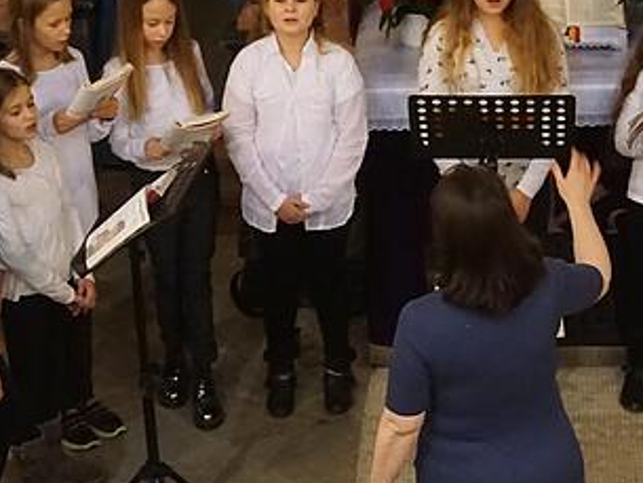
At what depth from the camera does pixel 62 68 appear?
620 cm

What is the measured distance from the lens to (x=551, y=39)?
20.2 feet

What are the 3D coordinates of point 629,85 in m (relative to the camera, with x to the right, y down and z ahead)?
(0.92, -0.47, 6.19)

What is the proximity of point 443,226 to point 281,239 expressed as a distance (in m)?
2.07

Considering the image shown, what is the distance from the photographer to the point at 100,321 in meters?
7.35

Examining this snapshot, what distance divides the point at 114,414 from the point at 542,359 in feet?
8.12

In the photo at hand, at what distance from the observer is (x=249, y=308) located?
730cm

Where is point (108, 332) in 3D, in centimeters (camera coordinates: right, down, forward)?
(-74, 32, 727)

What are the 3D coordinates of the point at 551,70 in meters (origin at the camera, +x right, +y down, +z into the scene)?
(0.68, -0.50, 6.13)

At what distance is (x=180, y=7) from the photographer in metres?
6.26

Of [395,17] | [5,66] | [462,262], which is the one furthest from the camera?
[395,17]

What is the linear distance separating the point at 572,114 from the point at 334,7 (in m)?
1.74

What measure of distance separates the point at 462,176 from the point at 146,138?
211cm

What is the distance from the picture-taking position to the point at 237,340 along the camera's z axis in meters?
7.17

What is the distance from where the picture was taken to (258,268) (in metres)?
7.25

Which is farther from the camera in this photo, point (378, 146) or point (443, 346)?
point (378, 146)

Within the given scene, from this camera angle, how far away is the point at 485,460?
4.57 meters

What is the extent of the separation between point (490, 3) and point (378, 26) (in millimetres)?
1055

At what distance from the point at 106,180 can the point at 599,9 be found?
2.32 meters

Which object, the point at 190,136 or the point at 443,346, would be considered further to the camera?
the point at 190,136

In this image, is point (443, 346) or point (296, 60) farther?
point (296, 60)

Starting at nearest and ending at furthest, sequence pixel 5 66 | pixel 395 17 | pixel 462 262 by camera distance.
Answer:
pixel 462 262
pixel 5 66
pixel 395 17

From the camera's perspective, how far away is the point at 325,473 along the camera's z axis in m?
6.32
